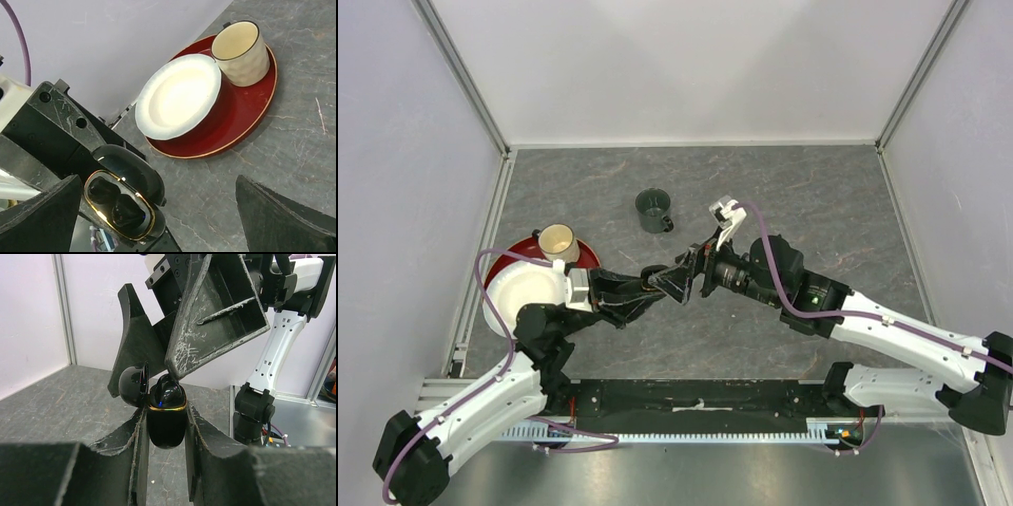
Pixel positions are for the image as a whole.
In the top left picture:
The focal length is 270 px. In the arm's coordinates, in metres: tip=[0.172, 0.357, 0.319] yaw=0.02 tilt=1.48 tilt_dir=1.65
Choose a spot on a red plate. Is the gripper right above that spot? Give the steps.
Red plate: pixel (247, 126)
Spot straight below the gripper: (158, 181)
Offset right in the picture ≈ -0.004 m
Offset up in the picture ≈ 0.229 m
Picture right, in the arm's axes = (cos(yaw), sin(yaw)) = (cos(0.02), sin(0.02)) = (1.000, 0.020)
Picture up, in the arm's axes = (-sin(yaw), cos(yaw)) = (-0.020, 1.000)
Move = offset right × picture right + offset up × picture up = -0.004 × (1.000, 0.020) + 0.229 × (-0.020, 1.000) = (-0.009, 0.229) m
Goal = tip + move = (0.172, 0.357) + (-0.009, 0.229) = (0.163, 0.586) m
Length of the move = √((-0.009)² + 0.229²) = 0.229 m
Lined up (within 0.02 m)? 0.229 ≥ 0.02, so no
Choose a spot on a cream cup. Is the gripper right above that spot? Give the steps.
Cream cup: pixel (241, 49)
Spot straight below the gripper: (158, 181)
Offset right in the picture ≈ 0.030 m
Offset up in the picture ≈ 0.341 m
Picture right, in the arm's axes = (cos(yaw), sin(yaw)) = (cos(0.02), sin(0.02)) = (1.000, 0.020)
Picture up, in the arm's axes = (-sin(yaw), cos(yaw)) = (-0.020, 1.000)
Move = offset right × picture right + offset up × picture up = 0.030 × (1.000, 0.020) + 0.341 × (-0.020, 1.000) = (0.023, 0.342) m
Goal = tip + move = (0.172, 0.357) + (0.023, 0.342) = (0.195, 0.699) m
Length of the move = √(0.023² + 0.342²) = 0.343 m
Lined up (within 0.02 m)? 0.343 ≥ 0.02, so no
